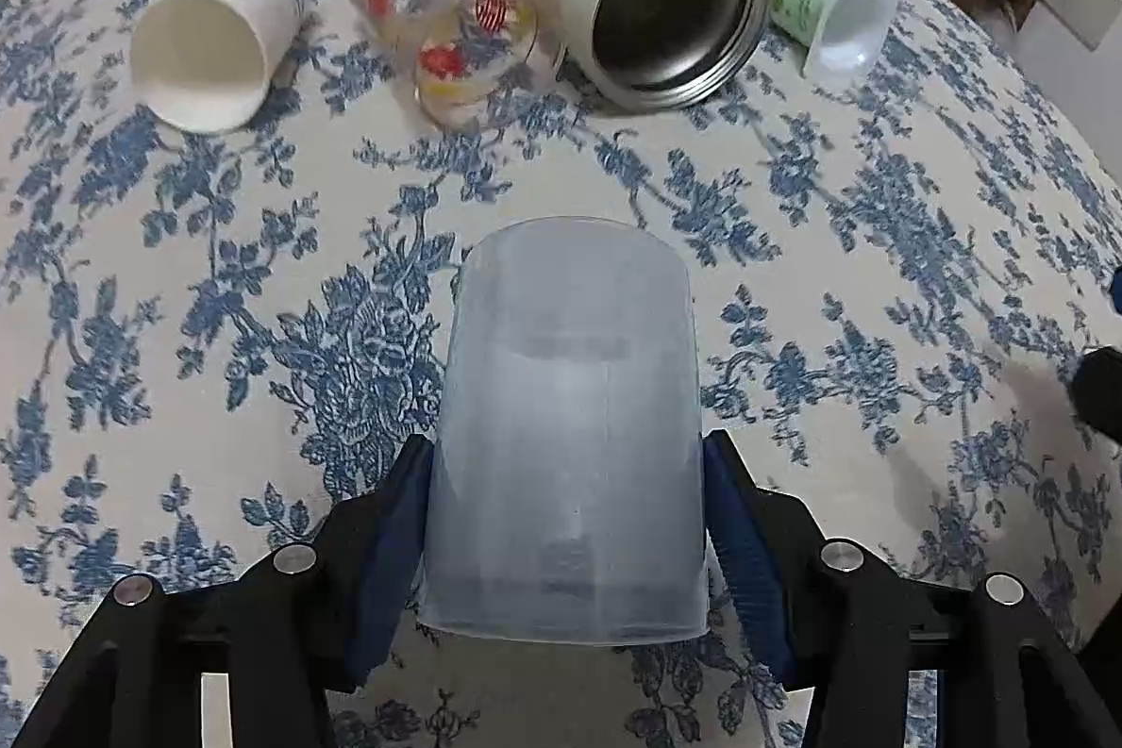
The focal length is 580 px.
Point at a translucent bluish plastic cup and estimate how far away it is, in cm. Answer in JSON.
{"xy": [568, 451], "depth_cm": 9.5}
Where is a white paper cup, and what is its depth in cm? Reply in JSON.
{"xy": [211, 42], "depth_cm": 18.6}
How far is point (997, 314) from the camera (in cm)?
21.4
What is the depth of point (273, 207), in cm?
19.6
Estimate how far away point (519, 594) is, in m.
0.085
